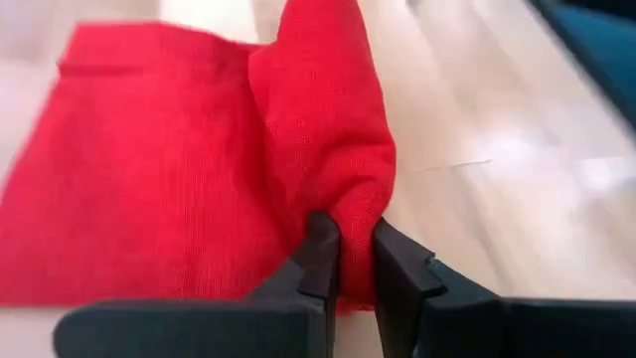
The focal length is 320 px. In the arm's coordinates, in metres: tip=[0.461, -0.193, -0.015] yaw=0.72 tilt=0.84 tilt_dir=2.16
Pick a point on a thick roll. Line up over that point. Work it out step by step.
Thick roll: at (333, 140)
Where the gripper would land: (350, 239)
Offset right in the image ~ -0.011 m
Offset up in the image ~ 0.023 m
Image right, in the arm's axes = (cos(yaw), sin(yaw)) = (cos(0.72), sin(0.72)) = (0.752, 0.659)
Image up, in the arm's axes = (-sin(yaw), cos(yaw)) = (-0.659, 0.752)
Move = offset right * image right + offset up * image up = -0.011 * (0.752, 0.659) + 0.023 * (-0.659, 0.752) = (-0.023, 0.010) m
Target = tip + move = (0.461, -0.193) + (-0.023, 0.010) = (0.438, -0.183) m
Length of the move = sqrt((-0.023)**2 + 0.010**2) = 0.025 m
Lined up before moving (within 0.02 m)? 0.025 >= 0.02, so no
